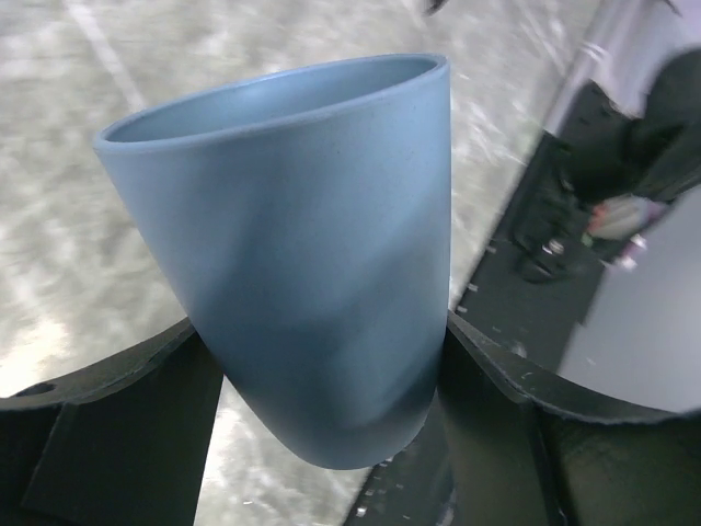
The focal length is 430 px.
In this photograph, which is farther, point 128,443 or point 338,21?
point 338,21

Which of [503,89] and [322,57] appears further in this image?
[503,89]

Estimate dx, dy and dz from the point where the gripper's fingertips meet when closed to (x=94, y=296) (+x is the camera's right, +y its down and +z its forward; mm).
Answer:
(-135, -1, 86)

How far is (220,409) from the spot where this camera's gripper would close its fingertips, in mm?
145

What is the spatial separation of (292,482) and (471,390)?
20.8cm

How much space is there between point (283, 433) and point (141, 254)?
0.575ft

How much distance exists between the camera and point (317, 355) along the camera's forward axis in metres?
0.090

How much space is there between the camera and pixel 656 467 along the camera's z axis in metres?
0.045

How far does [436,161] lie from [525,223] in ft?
1.020

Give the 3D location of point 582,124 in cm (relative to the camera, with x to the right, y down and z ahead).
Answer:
(22.1, -13.4, 40.3)

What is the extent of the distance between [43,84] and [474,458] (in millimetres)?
282

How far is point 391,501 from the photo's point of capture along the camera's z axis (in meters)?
0.292

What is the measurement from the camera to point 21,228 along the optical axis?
0.738ft

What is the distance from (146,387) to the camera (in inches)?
3.48

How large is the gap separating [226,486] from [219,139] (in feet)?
0.809

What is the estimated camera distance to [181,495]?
0.349 feet

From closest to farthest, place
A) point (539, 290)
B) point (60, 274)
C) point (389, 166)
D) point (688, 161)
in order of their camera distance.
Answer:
1. point (389, 166)
2. point (60, 274)
3. point (688, 161)
4. point (539, 290)

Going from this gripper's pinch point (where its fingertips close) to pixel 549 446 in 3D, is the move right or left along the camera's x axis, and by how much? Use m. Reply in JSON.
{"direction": "right", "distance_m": 0.035}

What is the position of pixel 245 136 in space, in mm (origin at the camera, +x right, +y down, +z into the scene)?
(-15, -19, 63)

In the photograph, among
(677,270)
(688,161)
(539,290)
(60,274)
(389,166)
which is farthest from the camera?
(677,270)

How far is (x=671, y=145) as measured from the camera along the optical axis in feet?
0.944

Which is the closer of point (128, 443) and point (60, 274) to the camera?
point (128, 443)

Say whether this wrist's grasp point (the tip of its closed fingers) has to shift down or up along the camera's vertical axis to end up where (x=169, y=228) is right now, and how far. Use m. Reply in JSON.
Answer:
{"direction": "up", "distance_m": 0.024}

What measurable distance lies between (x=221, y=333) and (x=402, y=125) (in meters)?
0.057

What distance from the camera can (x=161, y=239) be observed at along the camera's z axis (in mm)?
80

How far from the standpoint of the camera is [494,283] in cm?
34.7

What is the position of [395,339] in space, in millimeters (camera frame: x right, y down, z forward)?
(10, 16, 95)
